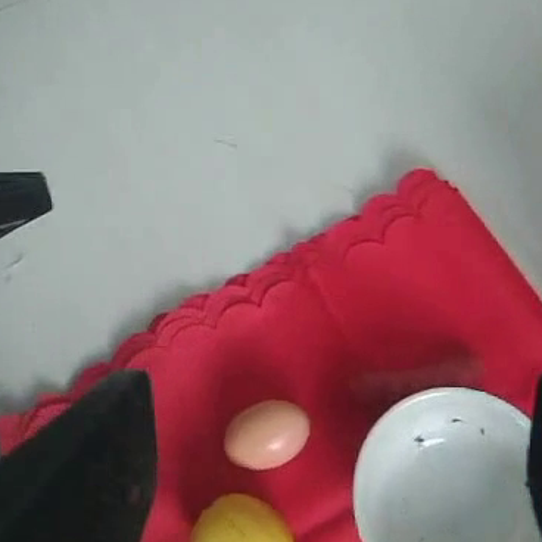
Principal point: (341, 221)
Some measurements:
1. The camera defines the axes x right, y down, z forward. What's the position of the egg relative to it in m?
(-0.047, 0.140, 0.474)
